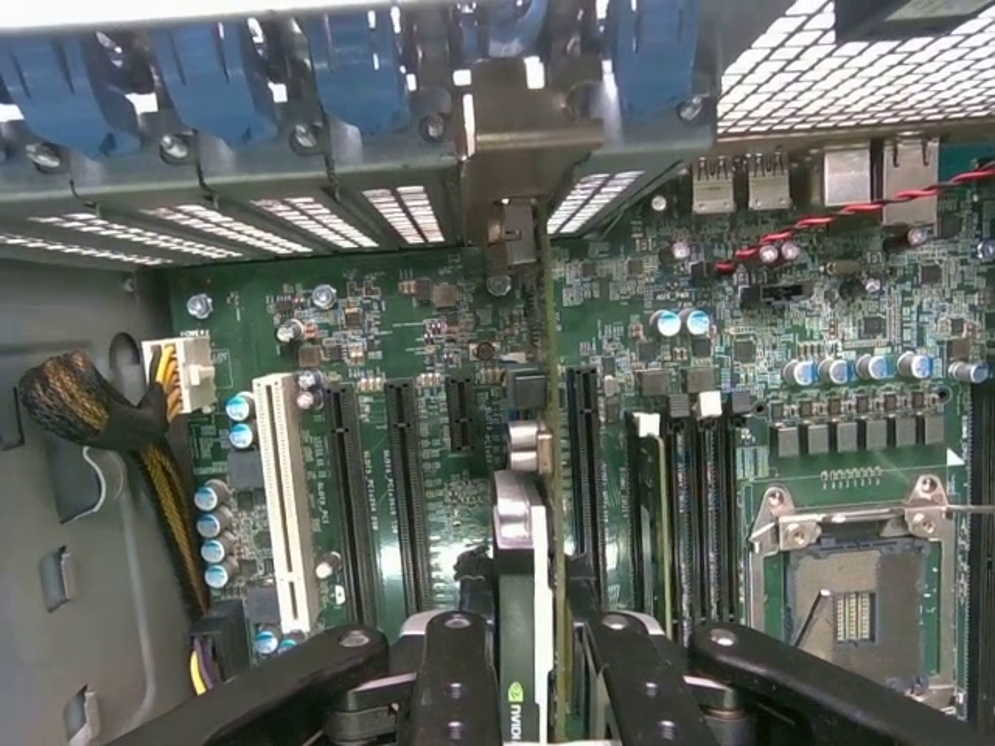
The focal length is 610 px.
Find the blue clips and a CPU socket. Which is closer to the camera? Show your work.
Blue clips: pixel (359, 70), depth ≈ 8.4 cm
CPU socket: pixel (848, 577), depth ≈ 22.0 cm
Compare the depths: 8.4 < 22.0
Closer: blue clips
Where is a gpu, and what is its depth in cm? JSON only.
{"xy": [527, 544], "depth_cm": 12.4}
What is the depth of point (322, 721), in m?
0.092
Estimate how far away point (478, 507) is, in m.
0.215
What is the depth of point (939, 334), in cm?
21.4
